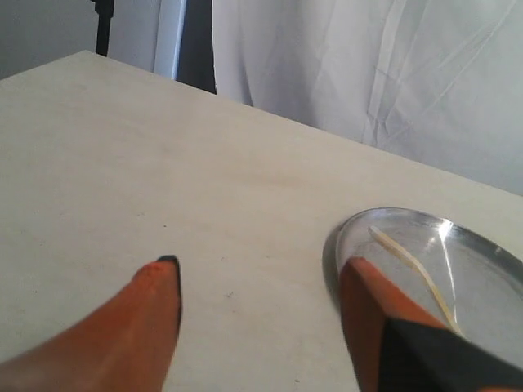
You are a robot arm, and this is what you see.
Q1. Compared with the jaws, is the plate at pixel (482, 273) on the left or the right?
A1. Should be right.

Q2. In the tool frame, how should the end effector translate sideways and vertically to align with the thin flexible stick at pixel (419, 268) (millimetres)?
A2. The gripper should go 167 mm to the right and 169 mm down.

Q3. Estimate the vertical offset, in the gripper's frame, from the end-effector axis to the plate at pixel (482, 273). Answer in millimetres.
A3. The up/down offset of the plate at pixel (482, 273) from the tool axis, in the tool frame, is 185 mm down.

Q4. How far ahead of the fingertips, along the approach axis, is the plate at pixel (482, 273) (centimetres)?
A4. Around 28.3 cm to go.

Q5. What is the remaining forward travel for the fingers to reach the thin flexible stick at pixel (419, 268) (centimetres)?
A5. 26.9 cm ahead.

